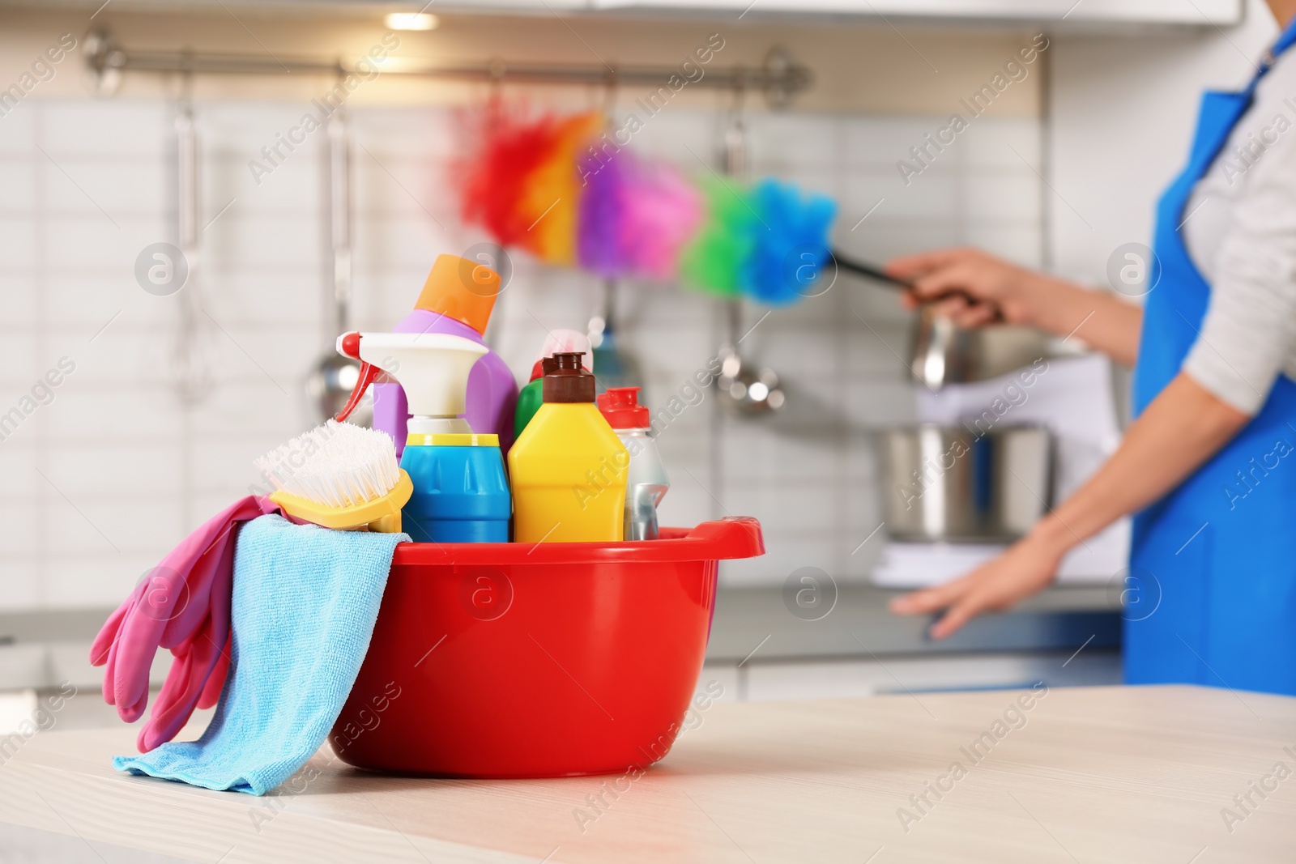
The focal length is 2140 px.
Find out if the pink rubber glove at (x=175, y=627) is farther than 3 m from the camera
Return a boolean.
false
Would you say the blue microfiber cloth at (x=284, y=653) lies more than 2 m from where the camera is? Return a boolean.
false
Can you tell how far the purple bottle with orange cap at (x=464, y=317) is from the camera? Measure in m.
~1.58 m
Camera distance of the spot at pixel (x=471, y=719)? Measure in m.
~1.48 m
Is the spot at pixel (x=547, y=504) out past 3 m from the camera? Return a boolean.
false
